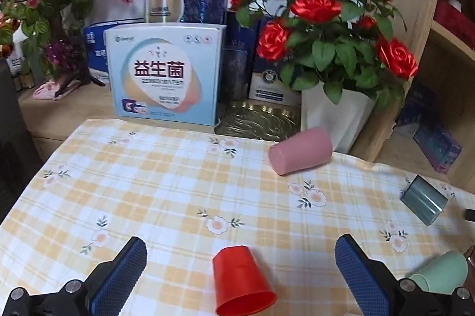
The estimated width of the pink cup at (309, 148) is 62 millimetres.
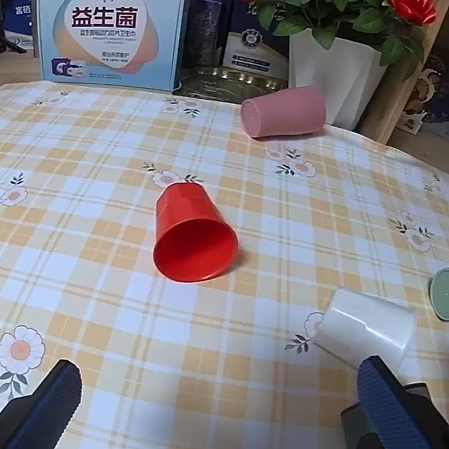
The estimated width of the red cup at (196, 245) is 60 millimetres.
